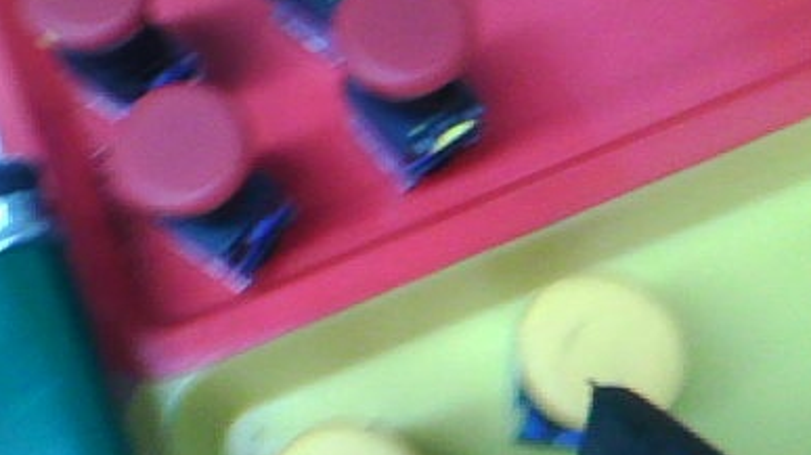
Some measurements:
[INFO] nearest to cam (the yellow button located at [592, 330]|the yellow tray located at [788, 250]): The yellow button.
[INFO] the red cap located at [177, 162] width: 3.6 cm.
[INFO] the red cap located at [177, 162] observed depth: 26.6 cm.
